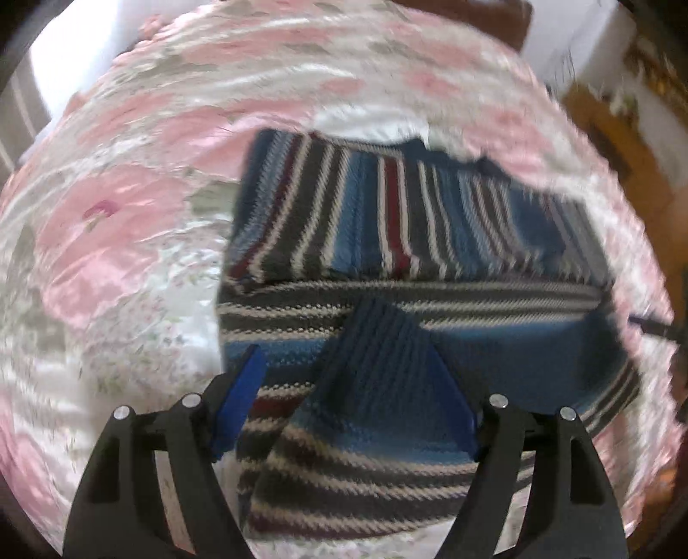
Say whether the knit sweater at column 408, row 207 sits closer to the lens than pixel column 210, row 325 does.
Nope.
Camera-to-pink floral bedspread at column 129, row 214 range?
186 millimeters.
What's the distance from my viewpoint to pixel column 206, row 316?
170 millimeters.
